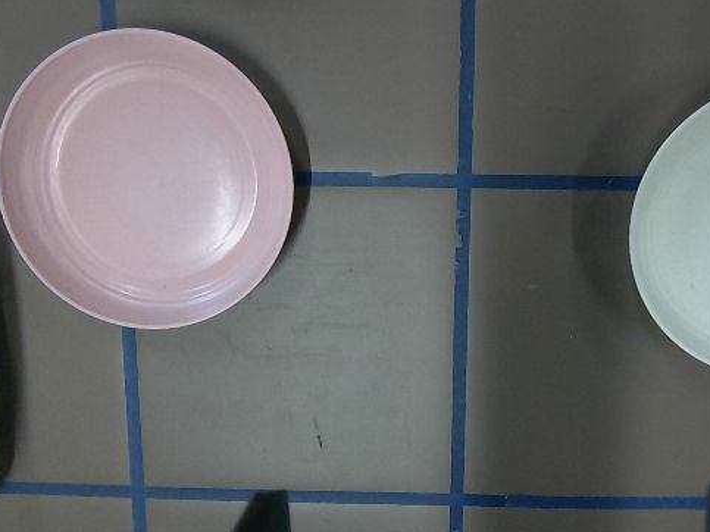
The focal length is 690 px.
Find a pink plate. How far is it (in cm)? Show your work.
Pixel: (144, 174)
Edges: (35, 70), (252, 287)
Span in pixels = sqrt((252 - 35)^2 + (287 - 70)^2) = 307 px
Actual span ≈ 20.3 cm
Distance from the camera = focal length * actual span / span in pixels = 690 * 20.3 / 307 = 45.6 cm
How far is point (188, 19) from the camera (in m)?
0.465
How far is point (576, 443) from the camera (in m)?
0.525
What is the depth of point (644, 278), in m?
0.476
